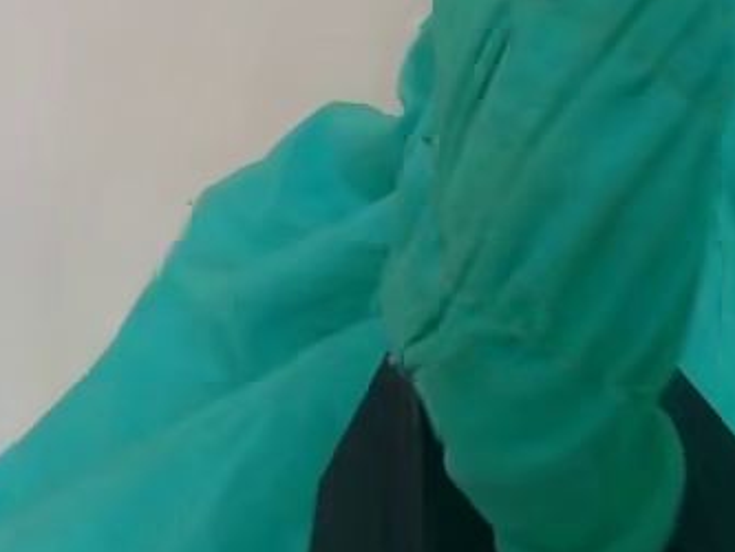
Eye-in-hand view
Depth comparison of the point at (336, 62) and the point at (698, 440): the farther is the point at (336, 62).
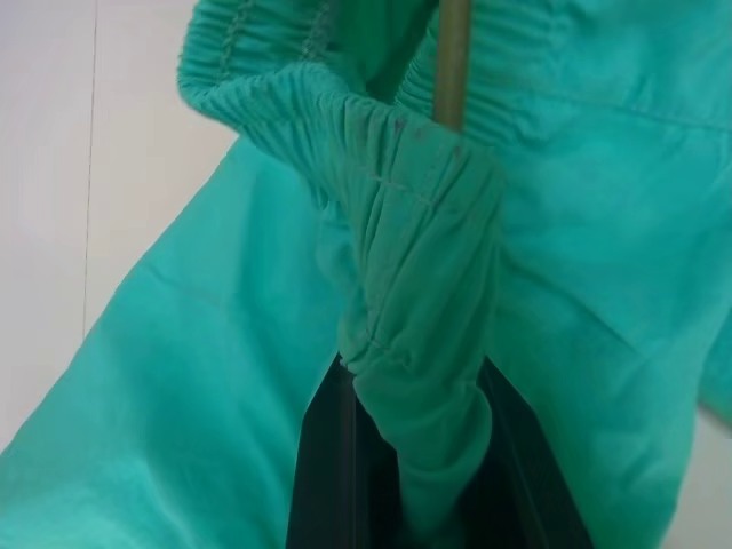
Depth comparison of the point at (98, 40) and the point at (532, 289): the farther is the point at (98, 40).
